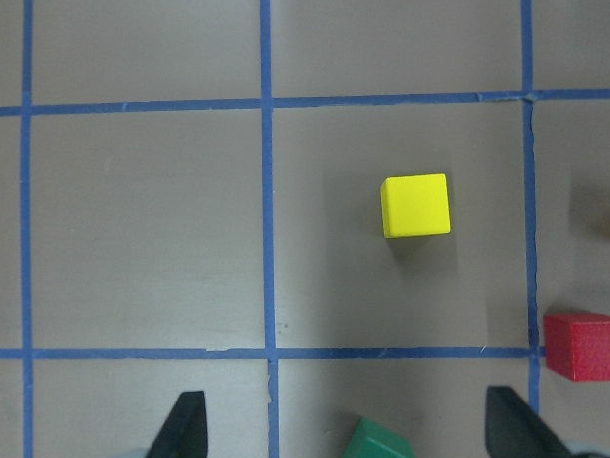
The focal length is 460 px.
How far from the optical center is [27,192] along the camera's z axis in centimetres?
45.4

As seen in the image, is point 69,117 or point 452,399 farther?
point 69,117

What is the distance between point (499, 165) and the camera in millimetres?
429

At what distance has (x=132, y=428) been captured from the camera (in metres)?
0.437

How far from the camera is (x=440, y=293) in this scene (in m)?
0.427

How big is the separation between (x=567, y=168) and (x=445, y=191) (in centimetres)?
13.9

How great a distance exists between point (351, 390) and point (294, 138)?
0.800 ft

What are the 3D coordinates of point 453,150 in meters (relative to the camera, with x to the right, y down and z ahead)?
(0.140, -0.074, 0.432)

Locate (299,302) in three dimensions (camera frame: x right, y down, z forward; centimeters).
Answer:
(-0.5, 7.0, 43.4)

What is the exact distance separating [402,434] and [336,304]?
13.4cm

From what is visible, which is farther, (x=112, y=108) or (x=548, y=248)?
(x=112, y=108)

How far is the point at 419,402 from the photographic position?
1.389 ft

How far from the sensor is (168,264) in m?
0.443

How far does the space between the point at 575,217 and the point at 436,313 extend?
157 millimetres

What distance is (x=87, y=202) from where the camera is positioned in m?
0.450

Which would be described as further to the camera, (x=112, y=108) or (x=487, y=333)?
(x=112, y=108)

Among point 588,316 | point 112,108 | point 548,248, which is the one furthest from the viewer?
point 112,108

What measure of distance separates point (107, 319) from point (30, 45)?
28.5 cm

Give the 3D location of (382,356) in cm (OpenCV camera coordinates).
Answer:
(7.3, 11.9, 42.7)

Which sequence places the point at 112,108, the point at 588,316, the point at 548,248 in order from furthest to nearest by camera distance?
the point at 112,108, the point at 548,248, the point at 588,316

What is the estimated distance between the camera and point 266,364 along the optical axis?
1.420 ft

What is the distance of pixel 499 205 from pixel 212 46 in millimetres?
315

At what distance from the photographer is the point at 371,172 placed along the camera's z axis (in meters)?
0.435
